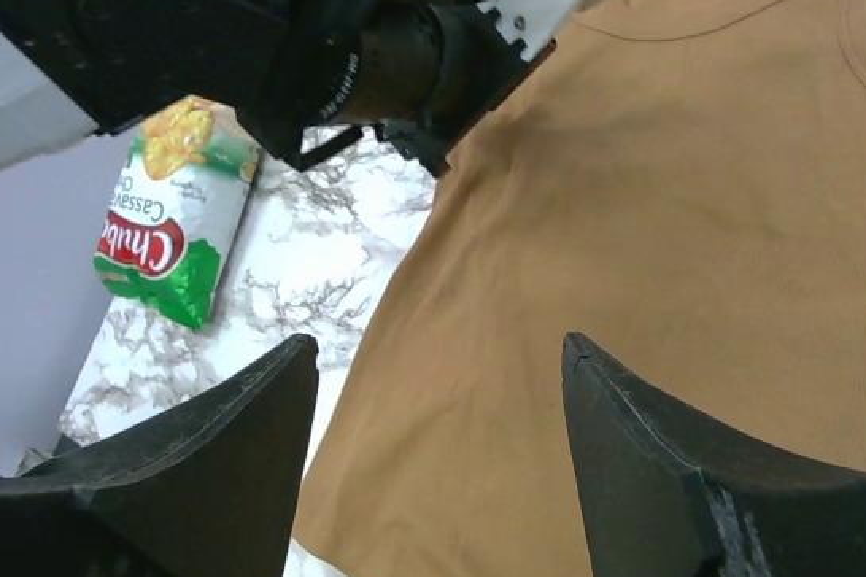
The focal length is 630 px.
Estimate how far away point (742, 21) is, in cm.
37.9
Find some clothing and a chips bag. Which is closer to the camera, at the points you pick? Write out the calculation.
Clothing: pixel (717, 191), depth ≈ 34.7 cm
Chips bag: pixel (183, 183), depth ≈ 56.9 cm
Compare the depths: 34.7 < 56.9
Answer: clothing
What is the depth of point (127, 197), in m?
0.589
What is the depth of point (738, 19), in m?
0.381
